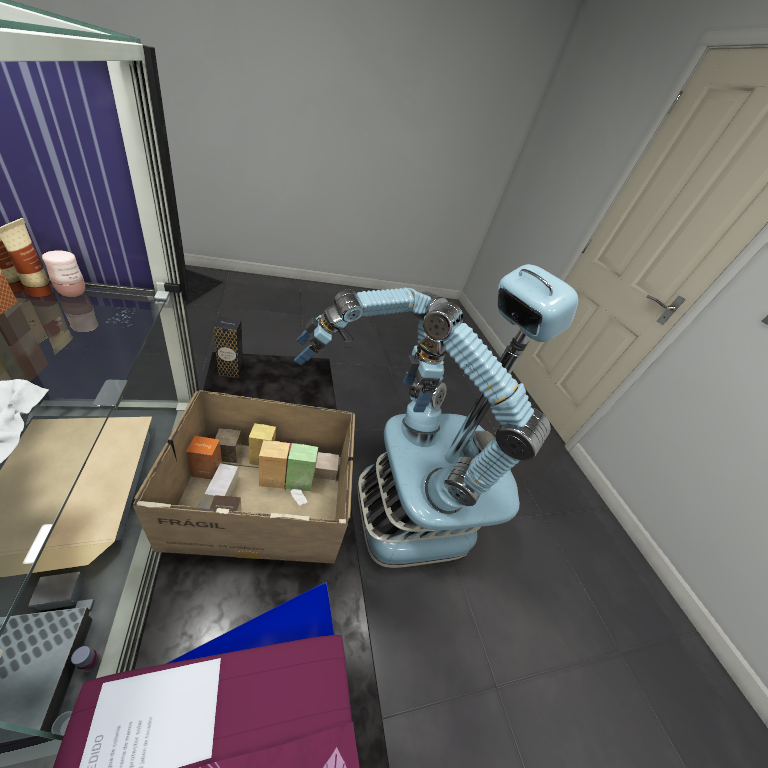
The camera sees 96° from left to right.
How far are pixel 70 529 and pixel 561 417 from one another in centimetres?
250.1

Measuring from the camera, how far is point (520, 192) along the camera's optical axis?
2841 millimetres

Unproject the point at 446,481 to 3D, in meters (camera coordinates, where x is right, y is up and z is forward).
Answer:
(0.191, -0.298, 1.042)

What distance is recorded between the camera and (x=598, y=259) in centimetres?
214.3

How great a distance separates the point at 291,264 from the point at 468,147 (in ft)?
5.798

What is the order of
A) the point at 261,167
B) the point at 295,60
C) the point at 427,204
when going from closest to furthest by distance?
the point at 295,60
the point at 261,167
the point at 427,204

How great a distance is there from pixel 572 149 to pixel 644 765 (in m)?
3.171

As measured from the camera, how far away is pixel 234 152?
247.2 centimetres

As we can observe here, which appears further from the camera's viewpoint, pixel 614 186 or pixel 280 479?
pixel 614 186

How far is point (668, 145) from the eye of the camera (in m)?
1.770

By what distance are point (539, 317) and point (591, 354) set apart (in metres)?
1.641

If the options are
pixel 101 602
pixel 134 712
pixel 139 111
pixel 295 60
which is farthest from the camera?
pixel 295 60

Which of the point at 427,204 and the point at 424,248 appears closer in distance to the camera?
the point at 427,204

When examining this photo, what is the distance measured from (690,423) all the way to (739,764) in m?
1.259

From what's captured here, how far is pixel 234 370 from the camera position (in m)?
1.084

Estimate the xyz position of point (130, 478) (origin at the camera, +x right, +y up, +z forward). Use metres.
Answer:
(-0.612, -0.228, 0.823)

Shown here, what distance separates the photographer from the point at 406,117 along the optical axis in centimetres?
254.1

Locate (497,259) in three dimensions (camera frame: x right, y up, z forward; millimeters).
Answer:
(1033, 1133, 3106)

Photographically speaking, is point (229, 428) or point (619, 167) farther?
point (619, 167)

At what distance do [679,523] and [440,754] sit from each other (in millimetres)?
1471

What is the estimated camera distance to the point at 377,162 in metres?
2.699

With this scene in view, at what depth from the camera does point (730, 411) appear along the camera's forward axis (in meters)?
1.488

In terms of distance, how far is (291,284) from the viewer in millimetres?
3087
